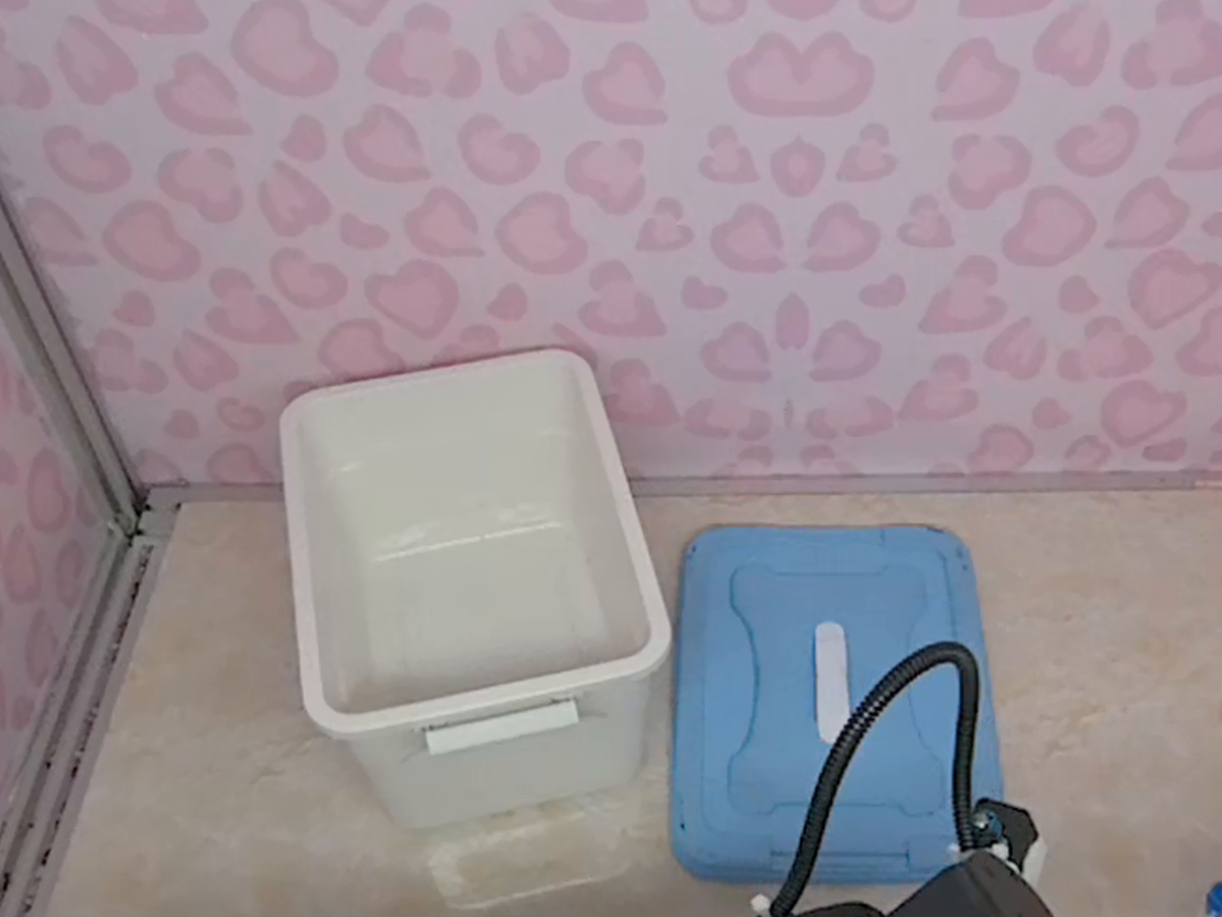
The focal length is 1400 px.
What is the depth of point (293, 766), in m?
1.058
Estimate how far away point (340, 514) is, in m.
1.131
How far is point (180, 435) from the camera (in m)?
1.222
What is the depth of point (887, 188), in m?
1.047
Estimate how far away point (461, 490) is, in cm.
115.1
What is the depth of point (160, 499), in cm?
125.3
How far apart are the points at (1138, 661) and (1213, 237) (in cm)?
33.3
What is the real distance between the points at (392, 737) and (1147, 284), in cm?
68.6
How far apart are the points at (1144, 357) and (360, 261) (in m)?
0.643
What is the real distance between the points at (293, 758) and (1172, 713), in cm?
67.4
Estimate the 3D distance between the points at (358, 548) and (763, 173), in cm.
44.1
